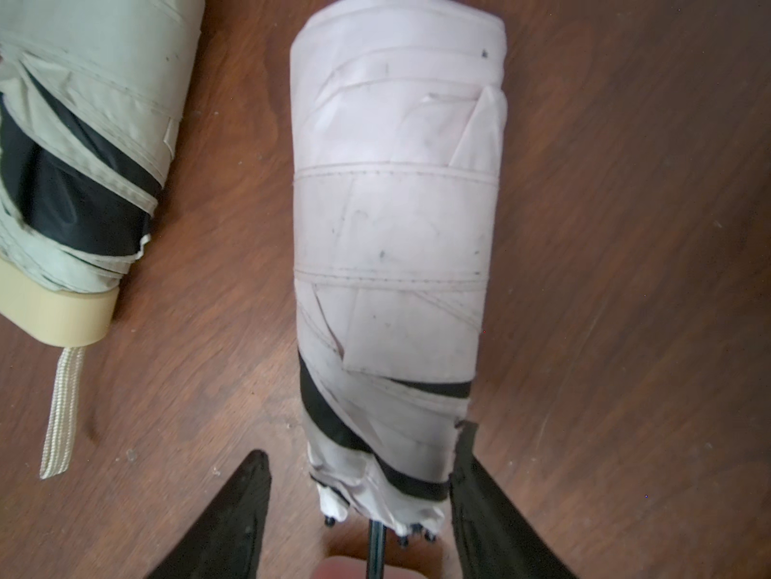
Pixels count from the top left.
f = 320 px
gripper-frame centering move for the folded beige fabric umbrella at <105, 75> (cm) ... left 8.5, up 9.8
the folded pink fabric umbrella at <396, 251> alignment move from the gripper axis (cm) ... right 0.7, up 5.8
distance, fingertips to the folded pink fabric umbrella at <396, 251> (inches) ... 2.4
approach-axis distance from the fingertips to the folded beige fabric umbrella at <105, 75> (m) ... 0.058
